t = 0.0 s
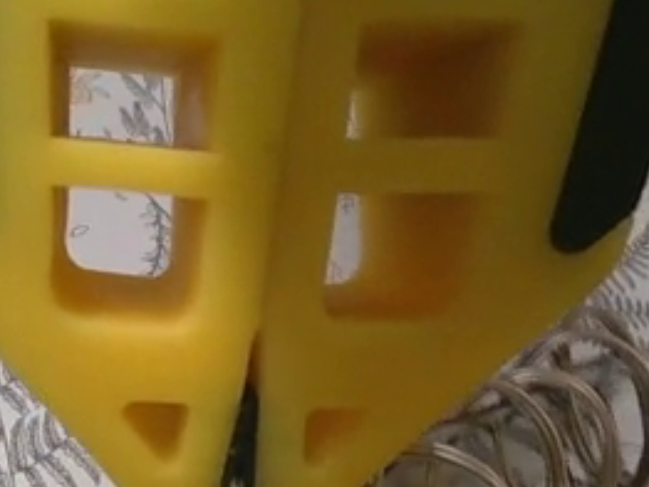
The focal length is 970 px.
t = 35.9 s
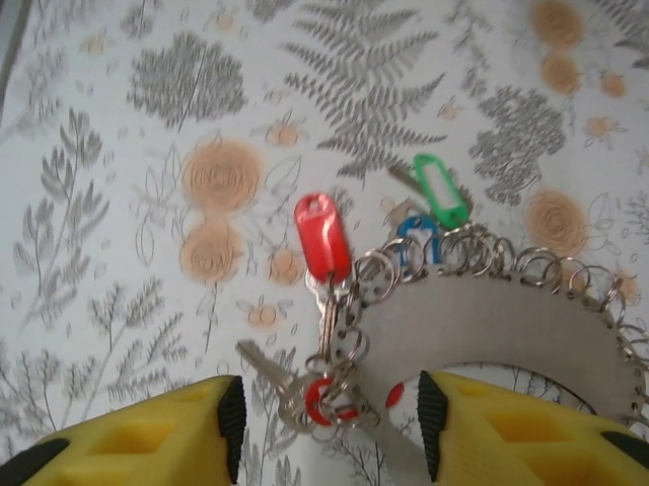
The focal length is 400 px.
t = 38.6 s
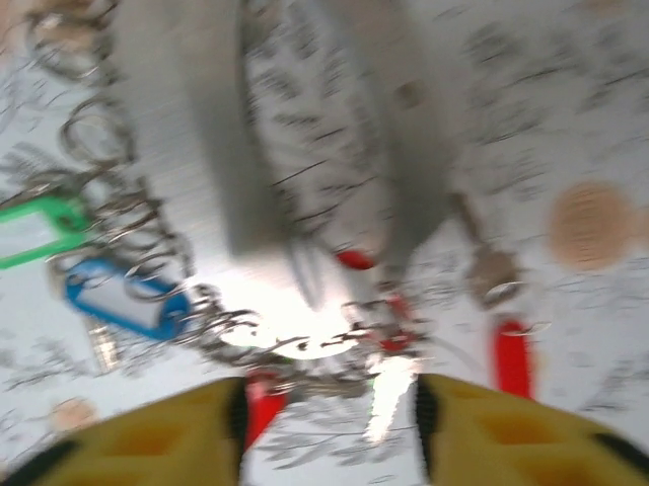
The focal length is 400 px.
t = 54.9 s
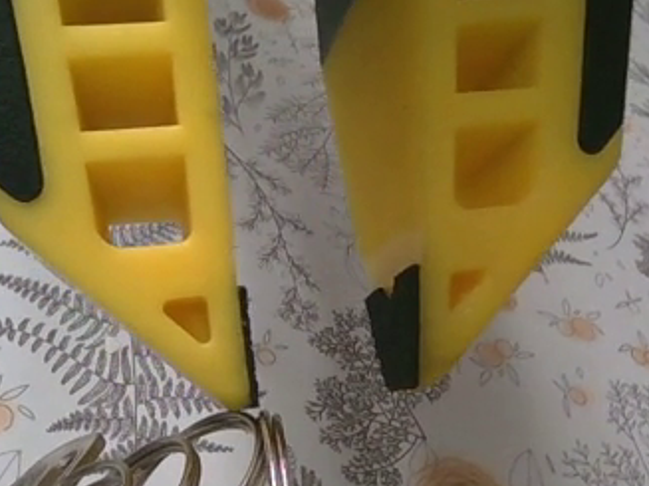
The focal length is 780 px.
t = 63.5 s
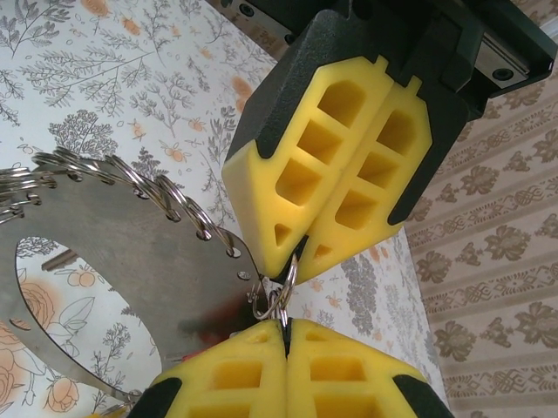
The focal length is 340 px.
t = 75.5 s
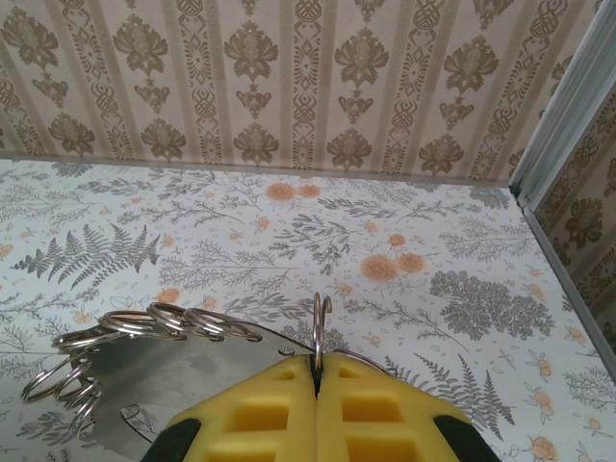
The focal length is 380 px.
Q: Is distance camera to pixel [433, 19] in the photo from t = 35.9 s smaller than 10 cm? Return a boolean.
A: False
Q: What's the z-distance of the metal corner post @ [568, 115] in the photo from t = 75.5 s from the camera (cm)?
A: About 49.1 cm
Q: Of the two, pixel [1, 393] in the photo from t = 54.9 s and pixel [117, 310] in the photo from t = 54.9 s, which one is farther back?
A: Pixel [1, 393] in the photo from t = 54.9 s
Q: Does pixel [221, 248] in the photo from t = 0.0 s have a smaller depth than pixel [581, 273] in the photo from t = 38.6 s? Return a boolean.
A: True
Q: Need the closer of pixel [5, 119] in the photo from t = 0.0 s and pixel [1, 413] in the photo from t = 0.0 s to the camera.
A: Pixel [5, 119] in the photo from t = 0.0 s
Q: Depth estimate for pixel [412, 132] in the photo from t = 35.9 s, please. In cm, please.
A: About 23.2 cm
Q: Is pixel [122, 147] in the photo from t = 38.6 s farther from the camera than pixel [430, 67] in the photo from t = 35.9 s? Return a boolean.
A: False
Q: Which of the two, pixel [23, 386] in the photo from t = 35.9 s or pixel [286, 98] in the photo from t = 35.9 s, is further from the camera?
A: Pixel [286, 98] in the photo from t = 35.9 s
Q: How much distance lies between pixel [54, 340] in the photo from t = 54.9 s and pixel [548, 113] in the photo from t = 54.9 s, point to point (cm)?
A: About 21.6 cm
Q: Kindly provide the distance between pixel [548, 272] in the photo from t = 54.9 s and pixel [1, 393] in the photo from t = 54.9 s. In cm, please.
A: About 26.3 cm
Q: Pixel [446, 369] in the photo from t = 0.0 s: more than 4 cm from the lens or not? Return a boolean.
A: True
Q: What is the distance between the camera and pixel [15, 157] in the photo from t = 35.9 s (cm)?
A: About 19.3 cm
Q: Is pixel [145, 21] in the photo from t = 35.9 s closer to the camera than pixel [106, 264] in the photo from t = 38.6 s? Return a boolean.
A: False
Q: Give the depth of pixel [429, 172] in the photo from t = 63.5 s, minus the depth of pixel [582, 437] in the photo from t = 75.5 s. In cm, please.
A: -22.0 cm
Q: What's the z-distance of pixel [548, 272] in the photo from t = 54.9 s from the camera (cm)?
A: About 39.0 cm
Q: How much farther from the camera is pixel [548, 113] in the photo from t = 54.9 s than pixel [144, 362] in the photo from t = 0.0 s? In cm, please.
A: 2.4 cm
